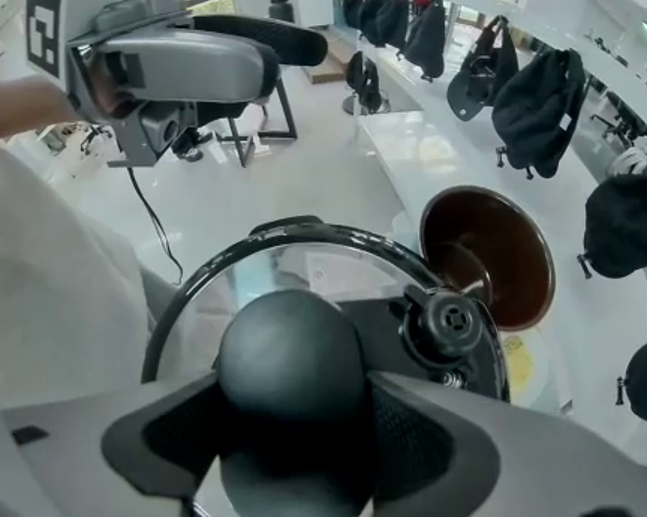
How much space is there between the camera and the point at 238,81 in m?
0.08

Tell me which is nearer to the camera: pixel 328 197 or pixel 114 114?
pixel 114 114

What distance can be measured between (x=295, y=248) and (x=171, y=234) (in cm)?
148.2

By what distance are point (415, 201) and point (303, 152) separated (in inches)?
36.30

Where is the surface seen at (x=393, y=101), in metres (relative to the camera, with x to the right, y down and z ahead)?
(0.586, -1.270, 1.613)

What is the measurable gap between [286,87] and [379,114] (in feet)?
4.27

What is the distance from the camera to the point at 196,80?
76 mm

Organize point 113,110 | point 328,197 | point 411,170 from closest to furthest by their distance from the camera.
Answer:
point 113,110, point 411,170, point 328,197

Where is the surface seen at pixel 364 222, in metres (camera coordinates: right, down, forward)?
(0.237, -0.206, 1.289)

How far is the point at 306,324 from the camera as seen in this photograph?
0.326 feet

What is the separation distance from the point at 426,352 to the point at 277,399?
0.09 meters

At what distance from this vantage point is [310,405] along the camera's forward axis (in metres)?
0.09

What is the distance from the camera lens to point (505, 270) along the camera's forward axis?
34.0 centimetres

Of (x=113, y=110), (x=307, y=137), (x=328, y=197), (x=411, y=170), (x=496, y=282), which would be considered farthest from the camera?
(x=307, y=137)

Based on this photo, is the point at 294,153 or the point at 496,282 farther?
the point at 294,153

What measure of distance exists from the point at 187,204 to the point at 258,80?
1.61 metres

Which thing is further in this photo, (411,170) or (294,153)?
(294,153)

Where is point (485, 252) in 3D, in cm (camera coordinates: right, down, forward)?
(29.5, -1.2, 37.0)

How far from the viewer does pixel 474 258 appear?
0.39 m

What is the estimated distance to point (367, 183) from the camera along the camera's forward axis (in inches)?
55.66

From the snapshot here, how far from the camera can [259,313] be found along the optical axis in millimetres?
100

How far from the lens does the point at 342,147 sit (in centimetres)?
157.5

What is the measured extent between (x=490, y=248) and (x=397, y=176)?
879 millimetres
